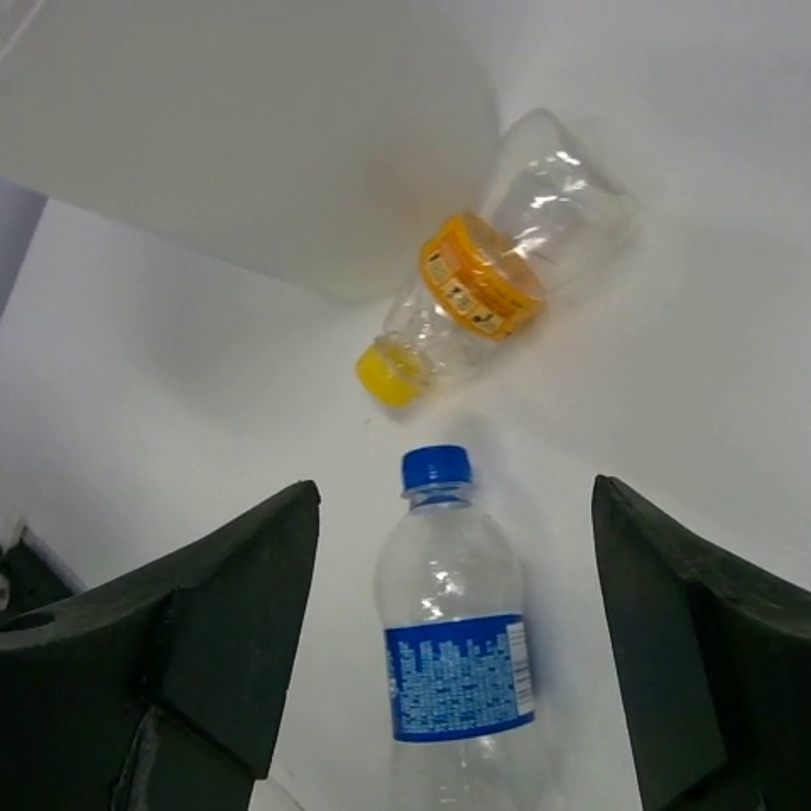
**Question:** On the screen, which way vertically is the blue-capped bottle at 450,649 from the orange-capped bottle at 492,272? Up or down? Return JSON.
**Answer:** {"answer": "down"}

**Question:** Is the orange-capped bottle at 492,272 too wide to fit in a gripper that opens to 80 millimetres? Return JSON.
**Answer:** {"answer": false}

